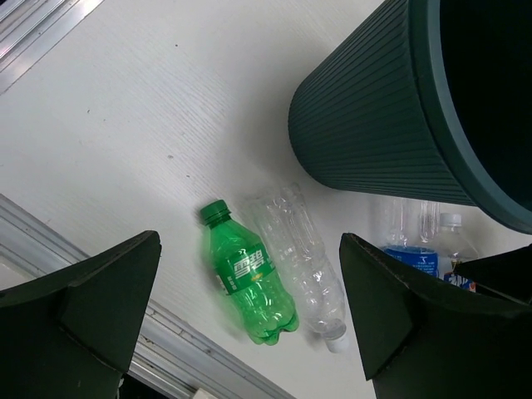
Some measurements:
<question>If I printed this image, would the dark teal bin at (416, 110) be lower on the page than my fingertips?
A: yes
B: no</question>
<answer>B</answer>
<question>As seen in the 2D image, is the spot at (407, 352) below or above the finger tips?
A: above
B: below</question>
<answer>B</answer>
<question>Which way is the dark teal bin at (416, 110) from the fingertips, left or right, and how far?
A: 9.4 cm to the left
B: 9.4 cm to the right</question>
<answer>B</answer>
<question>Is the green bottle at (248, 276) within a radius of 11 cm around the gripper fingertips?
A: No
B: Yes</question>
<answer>A</answer>
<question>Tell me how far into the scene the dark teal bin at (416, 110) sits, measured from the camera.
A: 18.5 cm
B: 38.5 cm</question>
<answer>A</answer>
